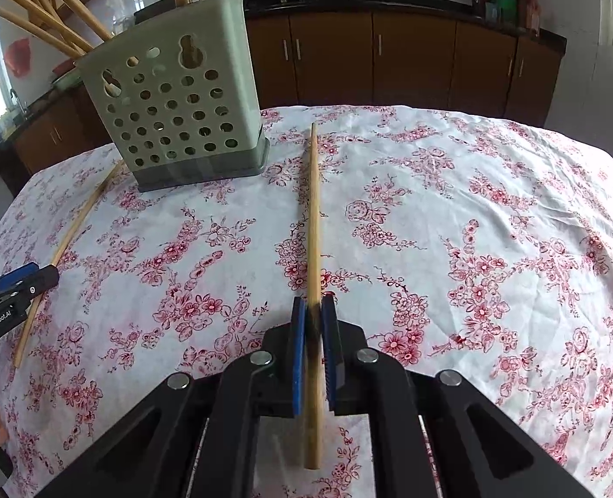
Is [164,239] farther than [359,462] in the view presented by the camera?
Yes

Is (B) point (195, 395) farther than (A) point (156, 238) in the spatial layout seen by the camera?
No

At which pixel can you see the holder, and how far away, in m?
(174, 116), 0.163 m

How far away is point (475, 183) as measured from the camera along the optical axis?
18.3cm

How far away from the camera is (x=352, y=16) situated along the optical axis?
2.774 feet

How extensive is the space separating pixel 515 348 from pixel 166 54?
0.27m

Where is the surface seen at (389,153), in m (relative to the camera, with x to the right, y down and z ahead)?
(0.071, -0.082, 0.214)

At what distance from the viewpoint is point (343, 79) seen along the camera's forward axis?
1.11 metres

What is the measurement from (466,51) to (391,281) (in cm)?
142.7

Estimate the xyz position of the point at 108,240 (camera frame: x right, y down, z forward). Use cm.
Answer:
(-16.7, -0.5, 18.1)

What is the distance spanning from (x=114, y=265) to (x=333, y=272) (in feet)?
0.52

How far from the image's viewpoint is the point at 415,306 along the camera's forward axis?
0.417ft

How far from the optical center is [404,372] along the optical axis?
2.78 inches

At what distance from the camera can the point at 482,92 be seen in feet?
3.34

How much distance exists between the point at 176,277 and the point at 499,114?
1692 millimetres

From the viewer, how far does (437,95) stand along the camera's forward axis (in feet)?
3.61

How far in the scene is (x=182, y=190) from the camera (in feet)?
0.68

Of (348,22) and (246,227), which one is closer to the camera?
(246,227)
